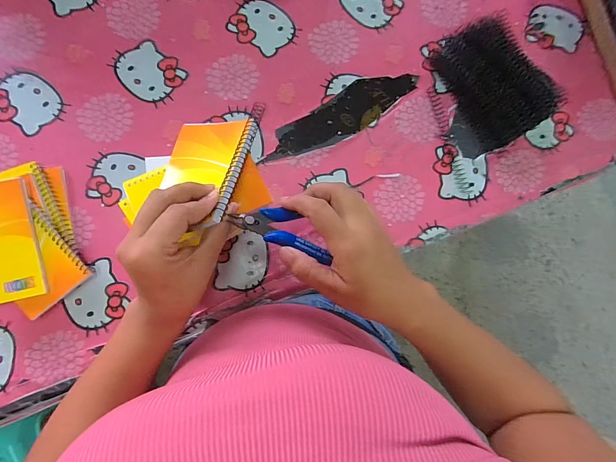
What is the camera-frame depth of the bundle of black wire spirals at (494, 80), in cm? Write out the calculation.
Opposite edges: (449, 36), (518, 139)
Real size across the view ≈ 16.8 cm
Apparent size = √((518 − 449)² + (139 − 36)²) = 124 px
Focal length ≈ 320 px
Distance = focal length × real size ÷ apparent size = 320 × 16.8 ÷ 124 = 43.4 cm
